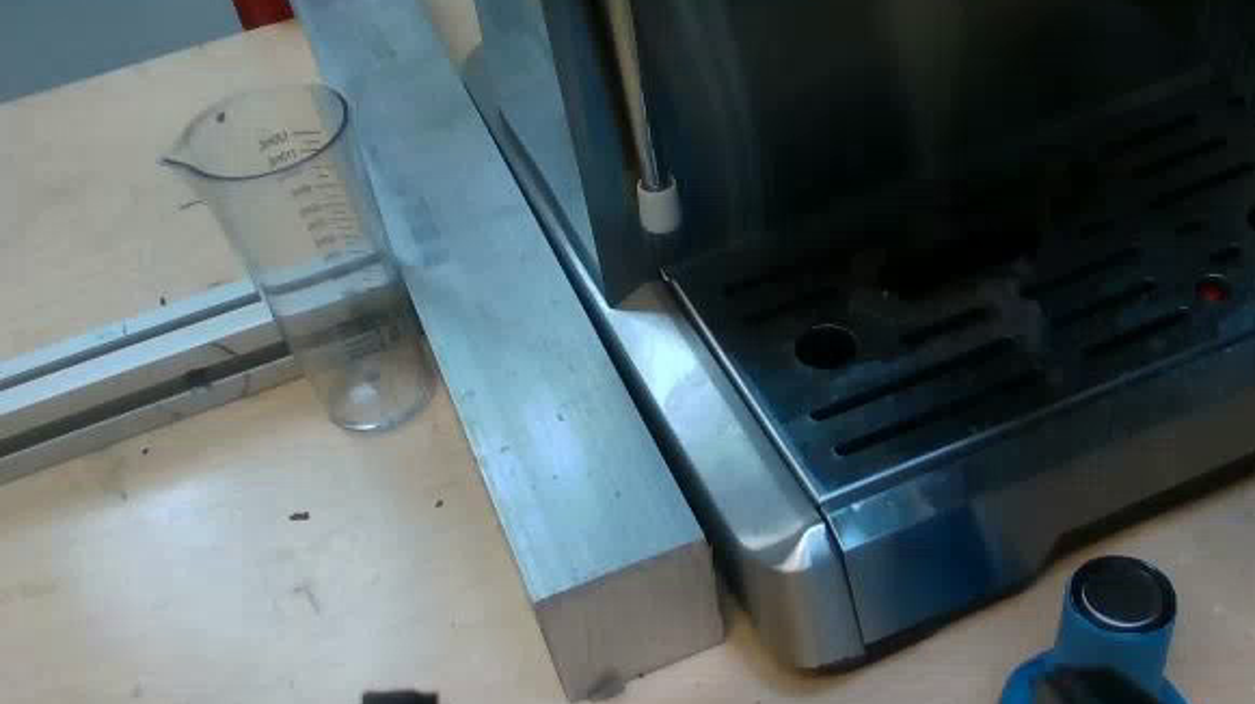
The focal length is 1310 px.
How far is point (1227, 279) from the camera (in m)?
0.390
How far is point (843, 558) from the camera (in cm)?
34.8
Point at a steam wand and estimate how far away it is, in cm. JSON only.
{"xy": [642, 132], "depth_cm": 38.3}
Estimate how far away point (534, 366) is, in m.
0.409
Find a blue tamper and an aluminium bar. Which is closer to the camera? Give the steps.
Blue tamper: at (1107, 651), depth ≈ 30.8 cm
Aluminium bar: at (508, 348), depth ≈ 41.5 cm
Compare the depths: 30.8 < 41.5
Closer: blue tamper
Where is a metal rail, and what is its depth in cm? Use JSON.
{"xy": [130, 359], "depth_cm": 46.8}
